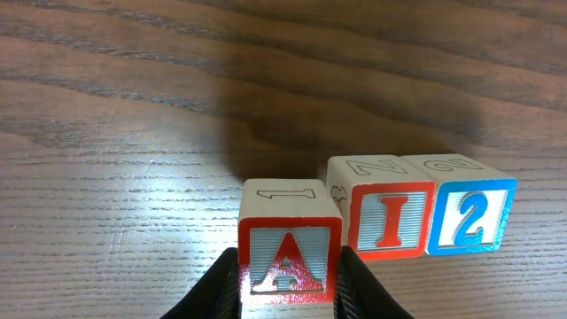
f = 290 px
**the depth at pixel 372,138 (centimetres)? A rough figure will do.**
Close to 12 cm.

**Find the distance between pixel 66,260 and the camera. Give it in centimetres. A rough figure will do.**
12 cm or so.

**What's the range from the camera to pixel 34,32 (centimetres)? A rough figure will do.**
Estimated at 9 cm.

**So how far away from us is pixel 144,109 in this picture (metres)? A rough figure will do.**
0.11 m from the camera.

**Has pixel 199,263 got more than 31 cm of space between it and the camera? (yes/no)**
No.

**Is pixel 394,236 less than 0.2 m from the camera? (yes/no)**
Yes.

